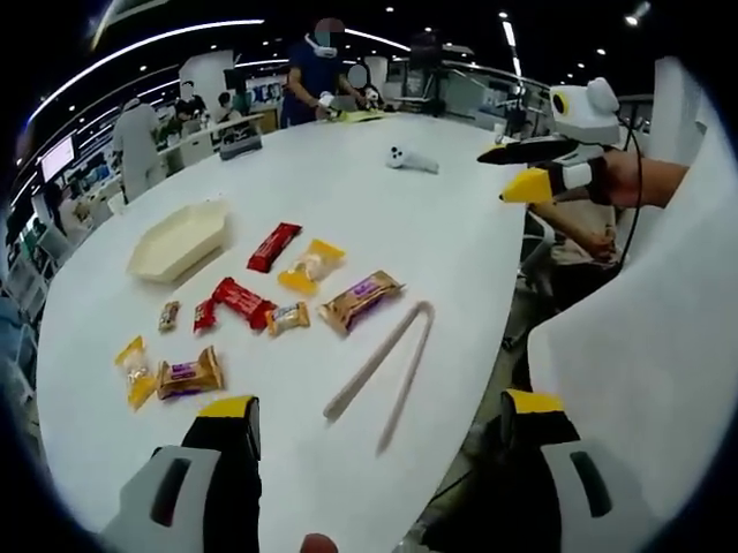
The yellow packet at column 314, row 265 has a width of 0.036 m.
